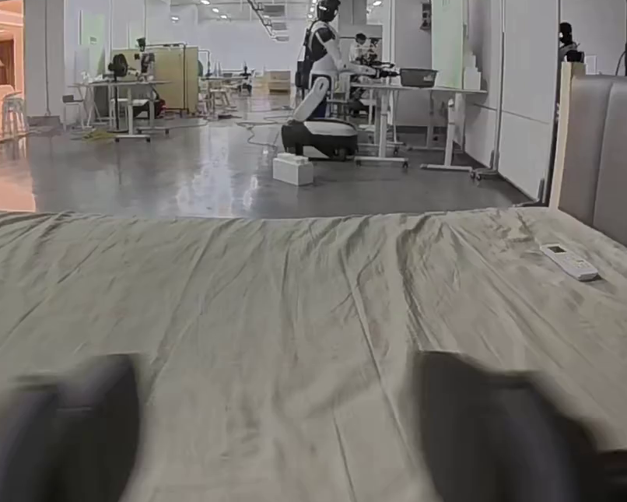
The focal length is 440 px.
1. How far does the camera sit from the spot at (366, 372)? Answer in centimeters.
Close to 50.9 cm.
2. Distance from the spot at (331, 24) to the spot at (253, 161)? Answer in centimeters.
157.4 cm
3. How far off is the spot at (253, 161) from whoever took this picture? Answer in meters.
4.151 m from the camera.
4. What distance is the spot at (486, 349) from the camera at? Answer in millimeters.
The camera is 541 mm from the spot at (486, 349).
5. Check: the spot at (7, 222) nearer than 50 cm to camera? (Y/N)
N
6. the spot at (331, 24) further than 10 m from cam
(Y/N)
N
